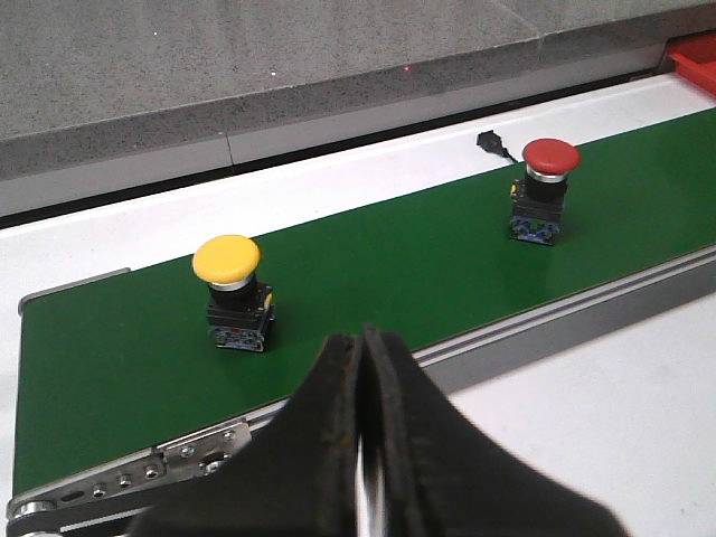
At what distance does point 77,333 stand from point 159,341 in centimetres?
5.8

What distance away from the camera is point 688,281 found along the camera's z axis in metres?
0.440

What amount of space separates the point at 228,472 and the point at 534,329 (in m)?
0.358

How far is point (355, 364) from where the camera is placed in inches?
4.12

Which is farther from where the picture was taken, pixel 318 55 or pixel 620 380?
pixel 318 55

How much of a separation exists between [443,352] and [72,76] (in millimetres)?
491

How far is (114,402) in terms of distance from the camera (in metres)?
0.338

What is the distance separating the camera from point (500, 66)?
0.634 metres

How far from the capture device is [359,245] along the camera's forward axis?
42.9cm

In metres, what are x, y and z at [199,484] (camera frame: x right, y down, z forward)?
(-0.018, 0.027, 0.063)

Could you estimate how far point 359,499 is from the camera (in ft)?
0.330

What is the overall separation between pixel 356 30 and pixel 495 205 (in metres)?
0.317

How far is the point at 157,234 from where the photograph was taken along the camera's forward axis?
0.547m

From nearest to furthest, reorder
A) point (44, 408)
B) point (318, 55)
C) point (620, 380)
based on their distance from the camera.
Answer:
1. point (44, 408)
2. point (620, 380)
3. point (318, 55)

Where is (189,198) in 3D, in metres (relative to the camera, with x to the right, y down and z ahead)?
(-0.180, -0.048, 0.586)

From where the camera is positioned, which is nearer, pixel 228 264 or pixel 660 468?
pixel 228 264

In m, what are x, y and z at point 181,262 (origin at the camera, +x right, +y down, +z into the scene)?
(-0.136, 0.014, 0.422)

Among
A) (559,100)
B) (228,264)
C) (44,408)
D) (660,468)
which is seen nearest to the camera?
(228,264)

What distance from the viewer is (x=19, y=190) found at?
0.546m

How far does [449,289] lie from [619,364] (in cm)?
15.0

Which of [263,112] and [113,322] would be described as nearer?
[113,322]

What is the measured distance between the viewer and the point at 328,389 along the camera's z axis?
9.2 cm

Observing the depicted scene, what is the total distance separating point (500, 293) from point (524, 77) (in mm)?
387
